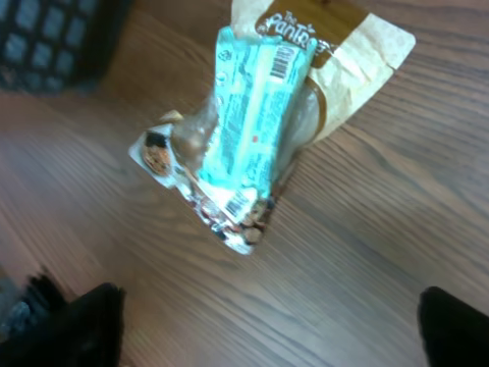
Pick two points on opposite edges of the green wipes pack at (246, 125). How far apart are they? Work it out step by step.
Actual span: about 12.0 cm
Edge pixels: (232, 189), (268, 36)
Apparent span = sqrt((268 - 232)^2 + (189 - 36)^2) = 157 px
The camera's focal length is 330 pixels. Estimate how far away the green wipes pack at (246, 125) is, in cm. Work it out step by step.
Depth = focal length * actual span / apparent span = 330 * 12.0 / 157 = 25.2 cm
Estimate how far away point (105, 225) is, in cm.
39.5
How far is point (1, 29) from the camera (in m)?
0.28
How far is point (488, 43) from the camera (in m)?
0.23
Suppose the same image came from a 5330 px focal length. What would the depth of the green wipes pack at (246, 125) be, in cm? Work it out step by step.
Depth = focal length * actual span / apparent span = 5330 * 12.0 / 157 = 407.4 cm
